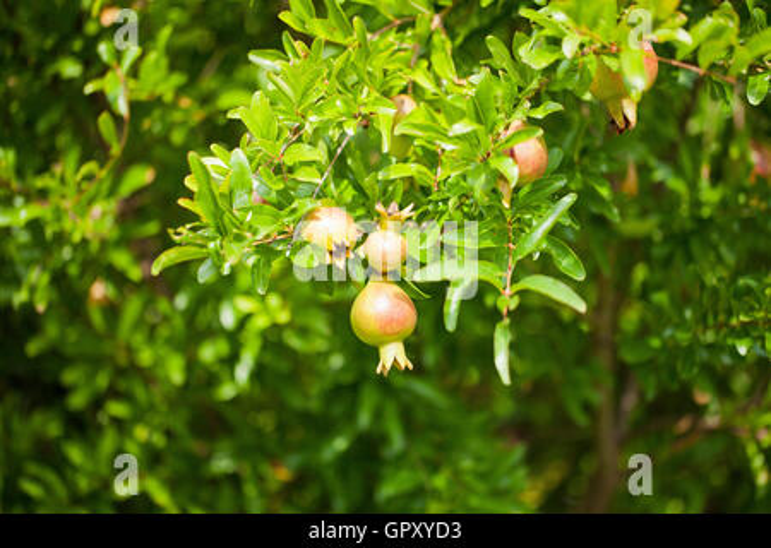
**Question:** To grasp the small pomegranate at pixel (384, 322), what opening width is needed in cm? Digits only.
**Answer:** 4.4

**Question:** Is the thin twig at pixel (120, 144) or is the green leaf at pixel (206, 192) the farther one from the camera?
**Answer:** thin twig

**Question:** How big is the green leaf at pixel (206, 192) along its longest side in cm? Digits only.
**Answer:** 5.7

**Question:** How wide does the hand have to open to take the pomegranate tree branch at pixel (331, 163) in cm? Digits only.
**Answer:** 0.3

